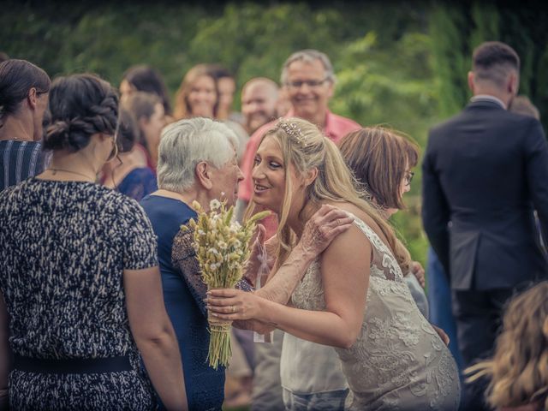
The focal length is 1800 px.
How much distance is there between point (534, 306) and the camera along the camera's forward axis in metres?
5.74

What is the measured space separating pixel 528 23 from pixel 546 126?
1029 millimetres

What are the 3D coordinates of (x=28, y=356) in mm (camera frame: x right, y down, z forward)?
(-897, 552, 6561)

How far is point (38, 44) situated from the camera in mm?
16437

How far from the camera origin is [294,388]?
860cm

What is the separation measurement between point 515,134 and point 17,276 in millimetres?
6242

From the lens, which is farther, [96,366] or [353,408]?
[353,408]

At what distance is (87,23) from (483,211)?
1197cm

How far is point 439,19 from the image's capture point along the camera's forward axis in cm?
1835

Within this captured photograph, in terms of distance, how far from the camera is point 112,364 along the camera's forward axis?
21.3 ft

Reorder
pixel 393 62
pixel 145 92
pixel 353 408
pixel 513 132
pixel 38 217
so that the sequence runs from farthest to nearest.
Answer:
pixel 393 62
pixel 145 92
pixel 513 132
pixel 353 408
pixel 38 217

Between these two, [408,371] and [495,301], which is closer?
[408,371]

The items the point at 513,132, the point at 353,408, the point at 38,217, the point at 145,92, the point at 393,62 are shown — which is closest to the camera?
the point at 38,217

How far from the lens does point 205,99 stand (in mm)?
16468

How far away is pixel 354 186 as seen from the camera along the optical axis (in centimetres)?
820

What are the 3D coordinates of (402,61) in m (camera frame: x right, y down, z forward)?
(2.05, -2.29, 28.49)

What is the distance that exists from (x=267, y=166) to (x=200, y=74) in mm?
9185

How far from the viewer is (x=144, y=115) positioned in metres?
13.6

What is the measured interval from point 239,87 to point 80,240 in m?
21.0

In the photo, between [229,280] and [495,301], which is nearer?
[229,280]

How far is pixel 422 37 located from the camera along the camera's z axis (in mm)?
26752

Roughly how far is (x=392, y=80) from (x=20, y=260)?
20.9 meters

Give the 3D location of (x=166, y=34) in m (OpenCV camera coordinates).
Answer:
(-1.69, -2.69, 28.28)
